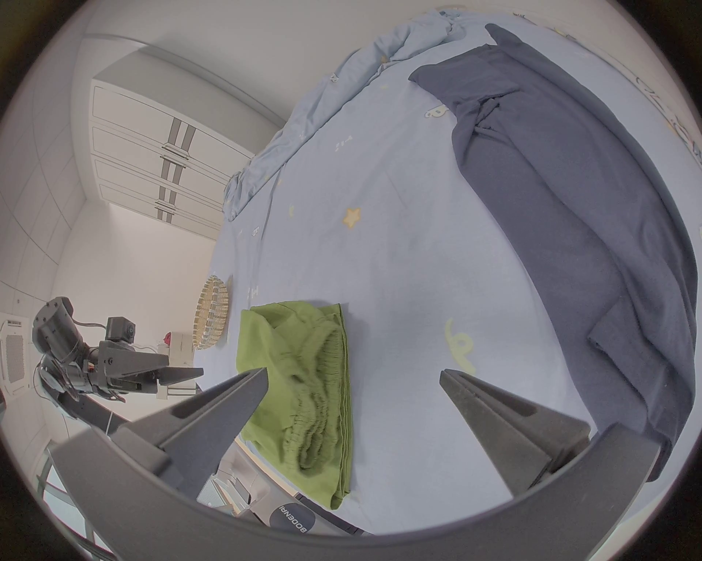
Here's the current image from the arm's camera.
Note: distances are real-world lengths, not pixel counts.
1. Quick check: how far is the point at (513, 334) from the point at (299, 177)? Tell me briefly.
56.4 centimeters
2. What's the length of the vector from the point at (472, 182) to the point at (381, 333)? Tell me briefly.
That's roughly 19.9 centimeters.
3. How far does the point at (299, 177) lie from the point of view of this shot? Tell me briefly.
I'd say 48.2 centimeters.
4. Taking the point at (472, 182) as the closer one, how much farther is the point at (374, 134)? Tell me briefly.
My estimate is 14.4 centimeters.
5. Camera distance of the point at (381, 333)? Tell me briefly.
Somewhere near 20.6 centimeters.
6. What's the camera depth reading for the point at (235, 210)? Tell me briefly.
I'd estimate 89.5 centimeters.
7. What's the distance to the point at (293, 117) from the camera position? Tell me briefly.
Somewhere near 63.4 centimeters.
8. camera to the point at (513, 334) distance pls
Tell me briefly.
12.3 centimeters.
